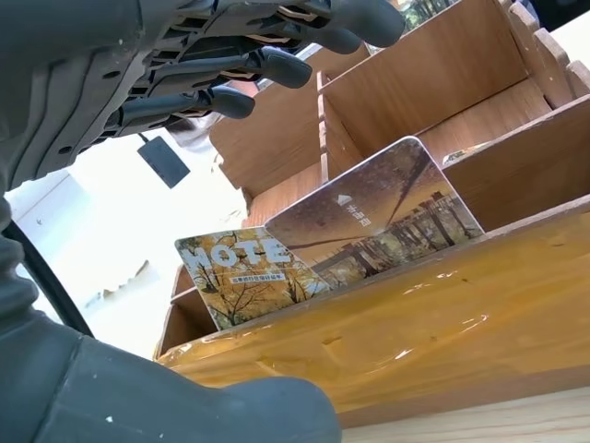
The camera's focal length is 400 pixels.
The point at column 369, row 68 sits 0.220m from the camera.
Out of the point at column 410, row 168 and the point at column 501, row 189, the one further from the camera is the point at column 501, row 189.
The 3D distance between the point at column 478, row 297 and the point at column 410, row 168 comes to 0.049m.
A string stretched from the point at column 369, row 68 to the point at column 501, row 189 would measure 0.116m.
